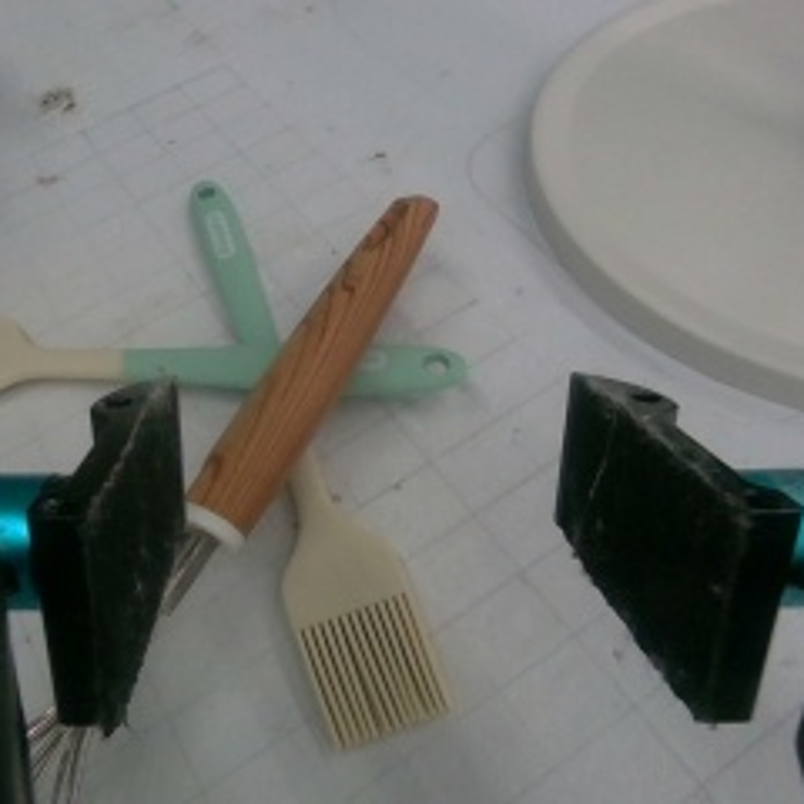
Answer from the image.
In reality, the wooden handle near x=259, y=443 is 2 centimetres wide.
